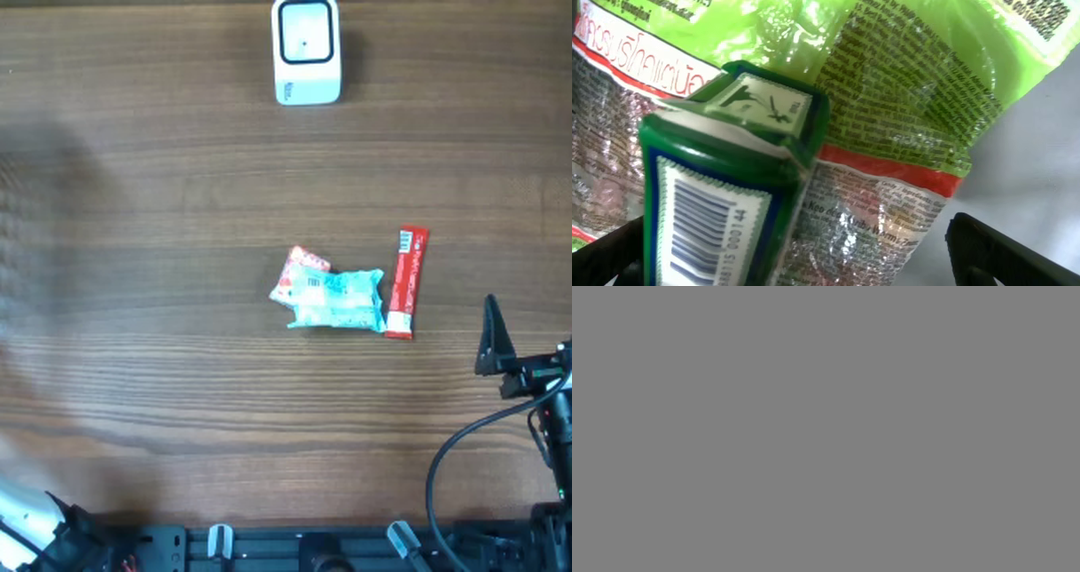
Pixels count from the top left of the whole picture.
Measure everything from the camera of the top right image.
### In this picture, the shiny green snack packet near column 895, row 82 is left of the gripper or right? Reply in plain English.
The shiny green snack packet near column 895, row 82 lies to the gripper's right.

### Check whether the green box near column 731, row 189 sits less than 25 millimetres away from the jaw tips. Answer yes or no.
no

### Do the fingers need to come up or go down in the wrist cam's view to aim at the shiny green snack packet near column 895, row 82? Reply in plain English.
In the camera picture, the vertical way to aim at the shiny green snack packet near column 895, row 82 is up.

